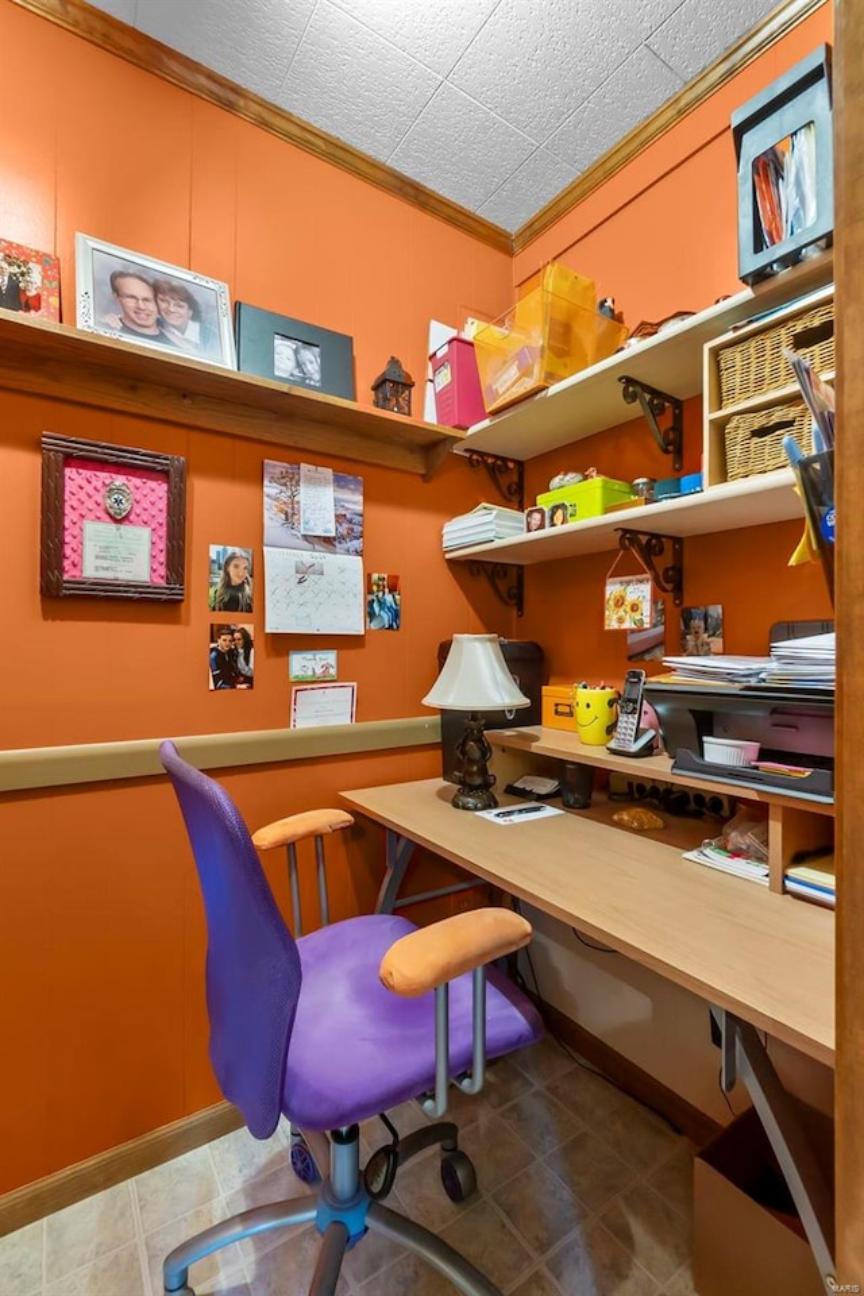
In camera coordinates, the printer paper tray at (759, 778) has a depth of 1.23 metres.
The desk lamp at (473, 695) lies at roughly 1.63 metres from the camera.
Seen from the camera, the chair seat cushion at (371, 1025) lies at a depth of 1.15 metres.
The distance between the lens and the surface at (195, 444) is 1.64 metres.
